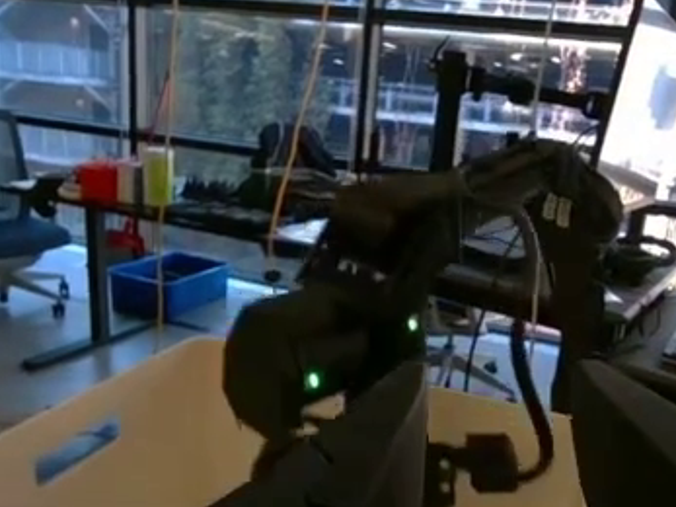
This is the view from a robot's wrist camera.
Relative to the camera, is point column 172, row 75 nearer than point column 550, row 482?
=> no
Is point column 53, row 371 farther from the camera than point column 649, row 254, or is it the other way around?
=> point column 53, row 371
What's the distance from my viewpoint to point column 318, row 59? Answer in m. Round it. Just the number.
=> 3.9
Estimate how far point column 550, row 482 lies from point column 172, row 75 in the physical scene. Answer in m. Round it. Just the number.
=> 4.3
